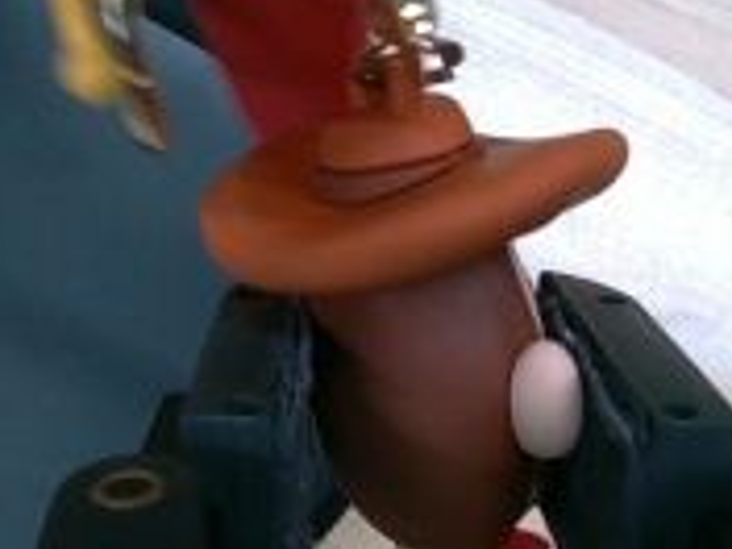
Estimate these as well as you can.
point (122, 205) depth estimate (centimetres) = 21.3
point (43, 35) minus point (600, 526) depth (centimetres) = 13.6
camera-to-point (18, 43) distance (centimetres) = 21.4
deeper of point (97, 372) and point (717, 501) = point (97, 372)
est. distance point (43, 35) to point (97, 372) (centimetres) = 8.1
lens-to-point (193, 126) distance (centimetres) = 21.6
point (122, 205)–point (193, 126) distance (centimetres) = 2.5
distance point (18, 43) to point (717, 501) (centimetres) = 19.3
